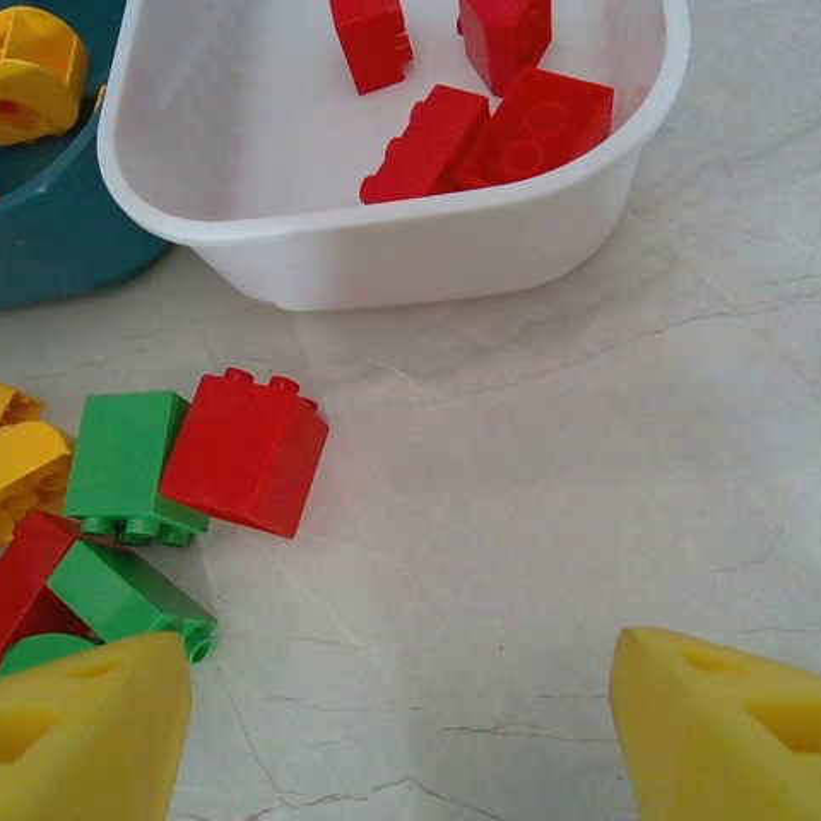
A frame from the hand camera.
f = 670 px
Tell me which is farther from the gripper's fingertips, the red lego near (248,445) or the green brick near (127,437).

the green brick

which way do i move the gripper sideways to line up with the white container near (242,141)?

left

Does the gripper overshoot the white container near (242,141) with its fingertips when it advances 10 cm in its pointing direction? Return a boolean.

false

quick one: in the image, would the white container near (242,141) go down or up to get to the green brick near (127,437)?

down

